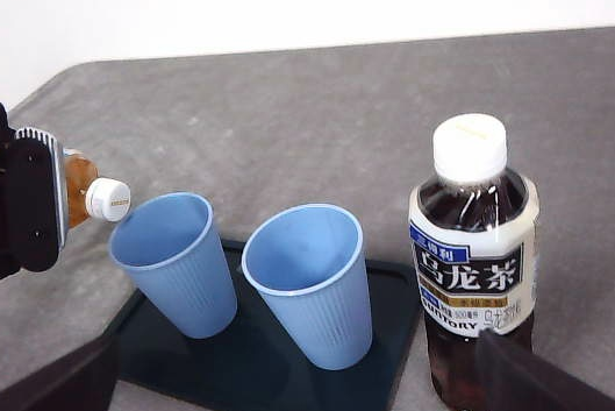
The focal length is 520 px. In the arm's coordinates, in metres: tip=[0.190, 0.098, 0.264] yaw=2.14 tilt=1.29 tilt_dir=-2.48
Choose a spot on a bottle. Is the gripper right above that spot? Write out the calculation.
Bottle: at (476, 211)
Where the gripper would land: below the picture
Offset right in the picture: about 0.062 m
Offset up in the picture: about 0.105 m
Picture right, in the arm's axes = (cos(yaw), sin(yaw)) = (cos(2.14), sin(2.14)) = (-0.539, 0.842)
Picture up, in the arm's axes = (-sin(yaw), cos(yaw)) = (-0.842, -0.539)
Move = offset right * picture right + offset up * picture up = 0.062 * (-0.539, 0.842) + 0.105 * (-0.842, -0.539) = (-0.122, -0.004) m
Target = tip + move = (0.190, 0.098) + (-0.122, -0.004) = (0.068, 0.094) m
Length of the move = sqrt((-0.122)^2 + (-0.004)^2) = 0.122 m
Lined up (within 0.02 m)? 0.122 >= 0.02, so no
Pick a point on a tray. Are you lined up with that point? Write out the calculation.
Tray: at (248, 374)
Where the gripper would land: below the picture
Offset right in the picture: about -0.107 m
Offset up in the picture: about 0.162 m
Picture right, in the arm's axes = (cos(yaw), sin(yaw)) = (cos(2.14), sin(2.14)) = (-0.539, 0.842)
Picture up, in the arm's axes = (-sin(yaw), cos(yaw)) = (-0.842, -0.539)
Move = offset right * picture right + offset up * picture up = -0.107 * (-0.539, 0.842) + 0.162 * (-0.842, -0.539) = (-0.079, -0.177) m
Target = tip + move = (0.190, 0.098) + (-0.079, -0.177) = (0.111, -0.079) m
Length of the move = sqrt((-0.079)^2 + (-0.177)^2) = 0.194 m
Lined up (within 0.02 m)? 0.194 >= 0.02, so no
